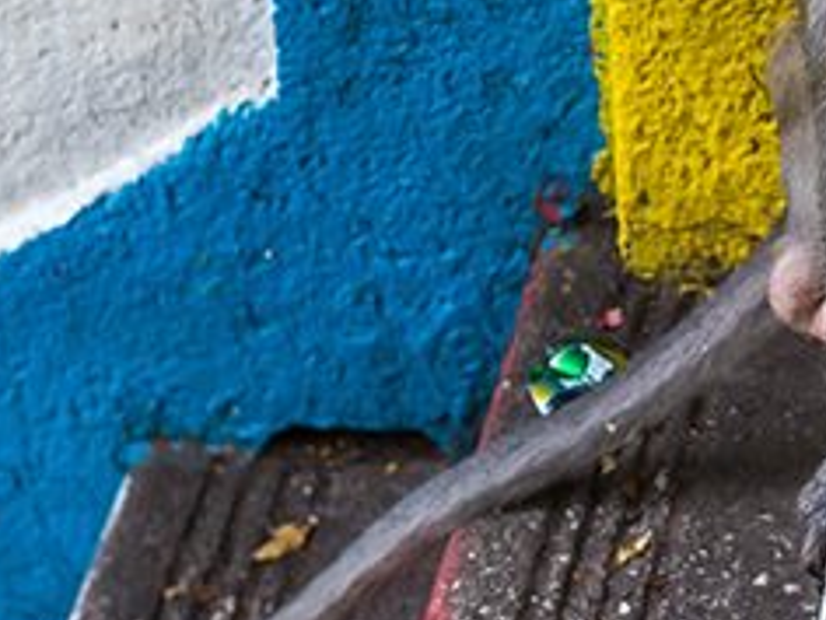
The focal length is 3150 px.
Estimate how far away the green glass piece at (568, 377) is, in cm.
369.5
